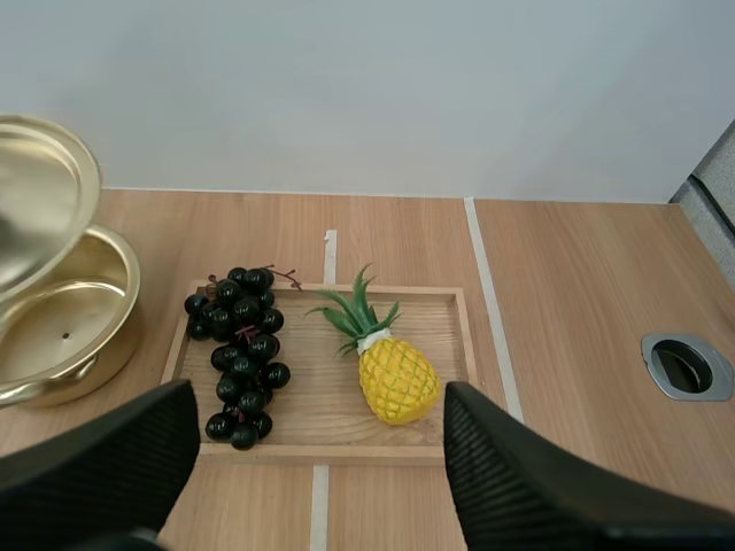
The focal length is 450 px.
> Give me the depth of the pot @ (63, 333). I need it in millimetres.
Approximately 399 mm
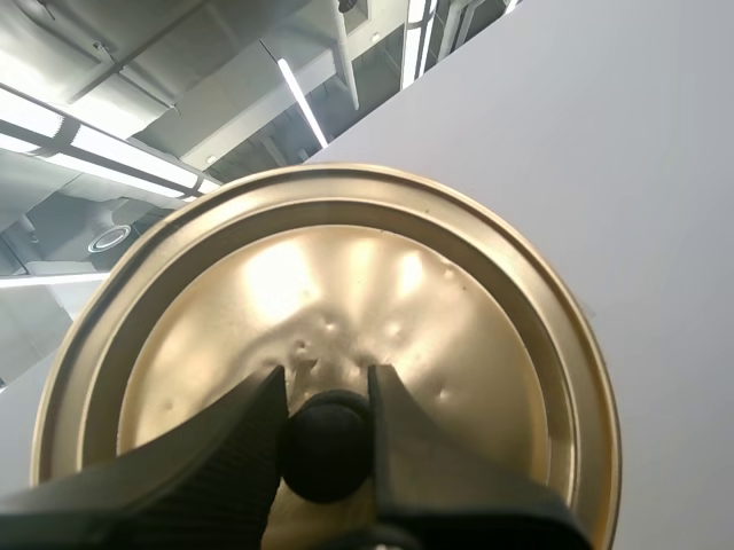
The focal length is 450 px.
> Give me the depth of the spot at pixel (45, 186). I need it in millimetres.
Approximately 2256 mm
